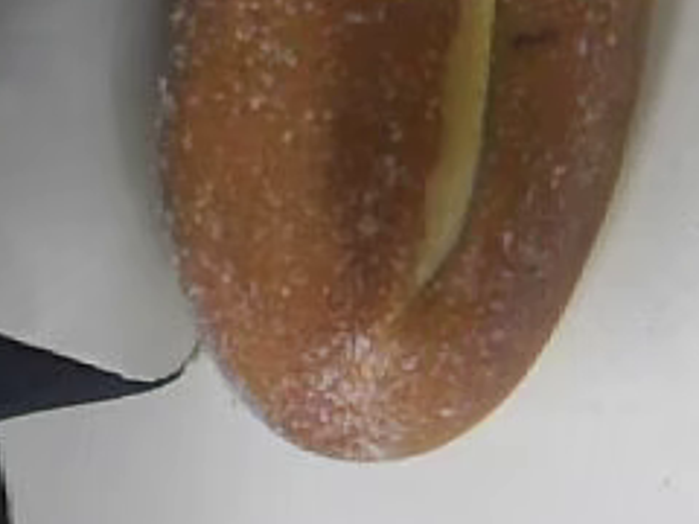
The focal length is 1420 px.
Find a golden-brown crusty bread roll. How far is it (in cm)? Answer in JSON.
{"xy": [415, 13], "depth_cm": 18.0}
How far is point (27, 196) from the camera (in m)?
0.215
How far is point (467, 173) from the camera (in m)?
0.183
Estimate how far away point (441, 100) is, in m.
0.182
